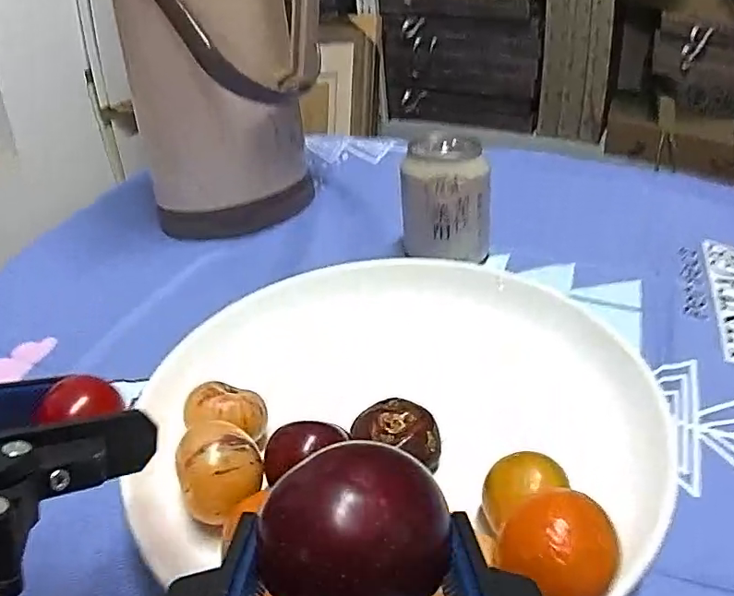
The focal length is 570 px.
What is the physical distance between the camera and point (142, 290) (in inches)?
17.13

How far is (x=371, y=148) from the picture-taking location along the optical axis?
2.083 ft

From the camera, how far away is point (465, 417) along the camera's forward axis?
0.284m

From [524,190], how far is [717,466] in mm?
339

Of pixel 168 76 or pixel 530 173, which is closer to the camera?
pixel 168 76

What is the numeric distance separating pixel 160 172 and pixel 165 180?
0.011m

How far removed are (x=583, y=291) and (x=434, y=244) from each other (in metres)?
0.112

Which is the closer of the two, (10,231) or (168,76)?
(168,76)

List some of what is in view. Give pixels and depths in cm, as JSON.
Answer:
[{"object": "dark plum", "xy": [354, 537], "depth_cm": 9.2}]

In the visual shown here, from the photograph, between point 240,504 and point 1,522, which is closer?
point 1,522

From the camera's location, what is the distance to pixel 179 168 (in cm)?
47.5

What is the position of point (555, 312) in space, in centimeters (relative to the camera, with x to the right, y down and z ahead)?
(10.8, 0.6, 31.3)

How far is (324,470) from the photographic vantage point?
102 millimetres

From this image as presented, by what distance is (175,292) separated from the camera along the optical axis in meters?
0.424

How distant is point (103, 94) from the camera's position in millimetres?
1421

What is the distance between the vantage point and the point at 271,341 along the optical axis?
1.085 ft

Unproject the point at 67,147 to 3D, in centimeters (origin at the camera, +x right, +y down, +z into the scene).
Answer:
(-80.3, -44.1, 136.3)

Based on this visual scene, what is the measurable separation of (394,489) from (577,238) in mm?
398
